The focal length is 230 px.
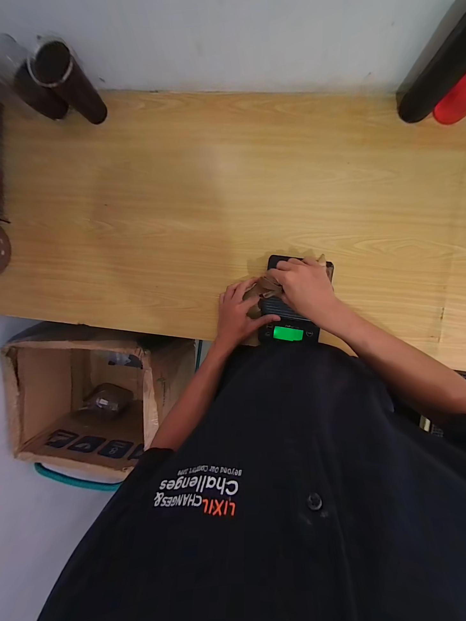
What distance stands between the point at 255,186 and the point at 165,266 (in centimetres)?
27.5

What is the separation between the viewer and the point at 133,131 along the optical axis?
1.715ft

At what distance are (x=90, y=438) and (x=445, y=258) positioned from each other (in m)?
1.14

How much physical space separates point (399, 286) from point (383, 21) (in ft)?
1.43

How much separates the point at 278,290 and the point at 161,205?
34.2 centimetres

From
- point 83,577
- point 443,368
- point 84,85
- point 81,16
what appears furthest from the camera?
point 84,85

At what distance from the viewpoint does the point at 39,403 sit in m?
0.78

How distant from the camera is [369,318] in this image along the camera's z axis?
0.49 m

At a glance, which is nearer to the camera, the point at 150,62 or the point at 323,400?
the point at 323,400

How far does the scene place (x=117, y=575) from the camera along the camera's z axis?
0.22m

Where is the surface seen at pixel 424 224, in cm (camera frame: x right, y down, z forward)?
(39.8, -18.0, 46.9)

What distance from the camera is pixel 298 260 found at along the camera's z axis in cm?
42.2

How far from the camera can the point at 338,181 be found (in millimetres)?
478

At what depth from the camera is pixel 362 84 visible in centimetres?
44.3

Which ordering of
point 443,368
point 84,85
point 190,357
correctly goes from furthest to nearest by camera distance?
point 190,357, point 84,85, point 443,368

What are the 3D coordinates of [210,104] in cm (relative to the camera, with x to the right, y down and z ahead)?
(-5.0, -45.9, 50.1)

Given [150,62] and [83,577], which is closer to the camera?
[83,577]

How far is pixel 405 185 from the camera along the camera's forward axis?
46.7 cm

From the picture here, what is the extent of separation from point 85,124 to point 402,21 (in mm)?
643

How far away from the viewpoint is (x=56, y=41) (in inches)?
15.86

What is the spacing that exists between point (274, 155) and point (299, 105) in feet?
0.34

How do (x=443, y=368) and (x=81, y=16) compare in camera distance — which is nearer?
(x=443, y=368)

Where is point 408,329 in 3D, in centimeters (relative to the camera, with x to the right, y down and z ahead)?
(37.3, 4.0, 48.0)
